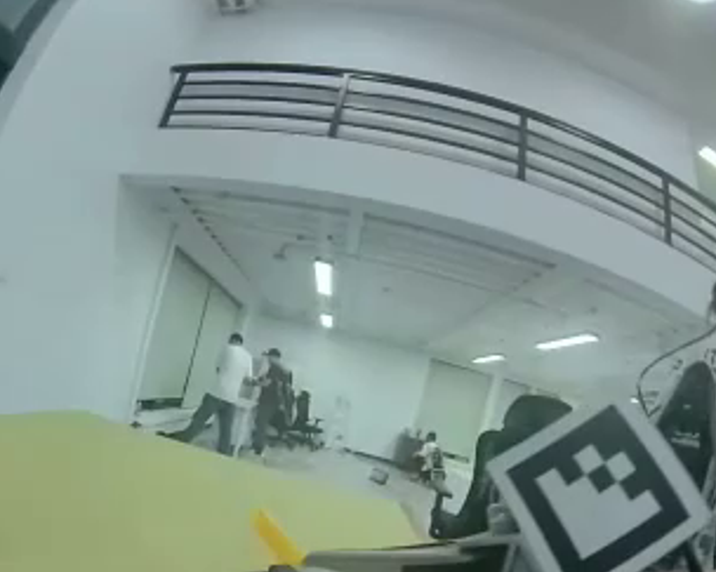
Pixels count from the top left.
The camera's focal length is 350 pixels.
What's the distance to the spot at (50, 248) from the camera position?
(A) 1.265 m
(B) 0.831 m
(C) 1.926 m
C

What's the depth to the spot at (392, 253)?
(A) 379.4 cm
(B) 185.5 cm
A

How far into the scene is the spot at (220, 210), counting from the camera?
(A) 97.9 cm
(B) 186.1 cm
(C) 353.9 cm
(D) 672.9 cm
C

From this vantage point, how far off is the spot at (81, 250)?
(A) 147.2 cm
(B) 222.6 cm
B

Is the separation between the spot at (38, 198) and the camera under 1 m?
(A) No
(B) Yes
A

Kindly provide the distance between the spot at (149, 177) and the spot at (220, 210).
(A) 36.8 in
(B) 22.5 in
A

